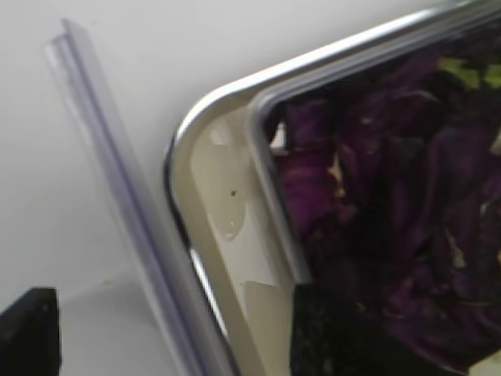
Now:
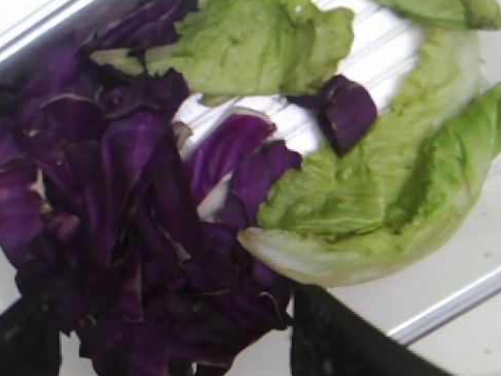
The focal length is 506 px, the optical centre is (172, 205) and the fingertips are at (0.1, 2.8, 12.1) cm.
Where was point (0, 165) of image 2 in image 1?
[298, 144]
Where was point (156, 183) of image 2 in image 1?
[470, 189]
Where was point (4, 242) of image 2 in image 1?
[294, 218]
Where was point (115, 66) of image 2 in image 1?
[454, 75]
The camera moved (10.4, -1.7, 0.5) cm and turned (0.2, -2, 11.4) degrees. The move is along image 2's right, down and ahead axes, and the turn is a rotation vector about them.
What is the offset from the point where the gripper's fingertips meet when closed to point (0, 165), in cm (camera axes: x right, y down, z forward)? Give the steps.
Match in image 1: (298, 144)
Lens distortion: small
With the camera's turn undone = (298, 144) rotated by (-0.2, 2, -11.4) degrees = (302, 120)
Shift in x = 302 − 0 = 302 px
Pixels from centre = 302 − 172 = 130 px
Depth = (focal length × move right − pixels from centre × move ahead) ÷ shift = (506 × 10.4 − 130 × 0.5) ÷ 302 = (5262.4 − 65) ÷ 302 = 5197.4 ÷ 302 = 17.2 cm
Right of the camera = (x − centre x) × depth ÷ focal length = (0 − 172) × 17.2 ÷ 506 = -5.8 cm
Down from the camera = (y − centre y) × depth ÷ focal length = (165 − 205) × 17.2 ÷ 506 = -1.4 cm
From the fingertips = (right, down, depth) − fingertips = (-5.8, -1.4, 17.2) − (0.1, 2.8, 12.1) = (-5.9, -4.2, 5.1) cm
Between the fingers? no
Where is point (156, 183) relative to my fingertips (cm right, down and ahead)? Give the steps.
Match in image 1: (470, 189)
Lens distortion: small
With the camera's turn undone = (470, 189) rotated by (-0.2, 2, -11.4) degrees = (485, 129)
Shift in x = 485 − 156 = 329 px
Pixels from centre = 485 − 172 = 313 px
Depth = (focal length × move right − pixels from centre × move ahead) ÷ shift = (506 × 10.4 − 313 × 0.5) ÷ 329 = (5262.4 − 156.5) ÷ 329 = 5105.9 ÷ 329 = 15.5 cm
Right of the camera = (x − centre x) × depth ÷ focal length = (156 − 172) × 15.5 ÷ 506 = -0.5 cm
Down from the camera = (y − centre y) × depth ÷ focal length = (183 − 205) × 15.5 ÷ 506 = -0.7 cm
From the fingertips = (right, down, depth) − fingertips = (-0.5, -0.7, 15.5) − (0.1, 2.8, 12.1) = (-0.6, -3.5, 3.4) cm
Between the fingers? no
